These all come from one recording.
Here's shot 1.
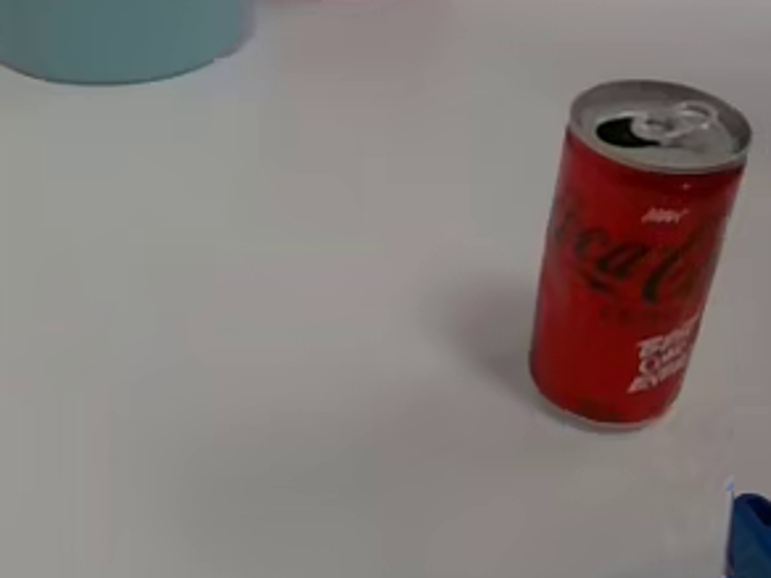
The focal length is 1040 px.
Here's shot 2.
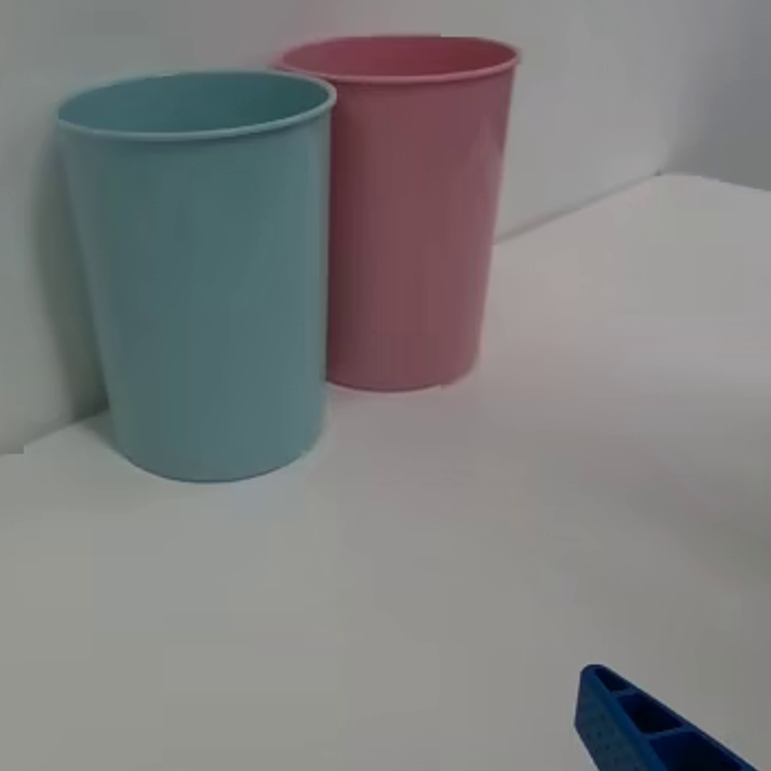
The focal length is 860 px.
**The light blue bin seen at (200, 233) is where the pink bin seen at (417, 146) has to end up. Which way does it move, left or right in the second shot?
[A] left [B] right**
A

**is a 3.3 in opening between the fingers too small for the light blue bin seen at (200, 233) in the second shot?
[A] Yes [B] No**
A

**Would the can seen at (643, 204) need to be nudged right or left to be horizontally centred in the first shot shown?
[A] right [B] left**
B

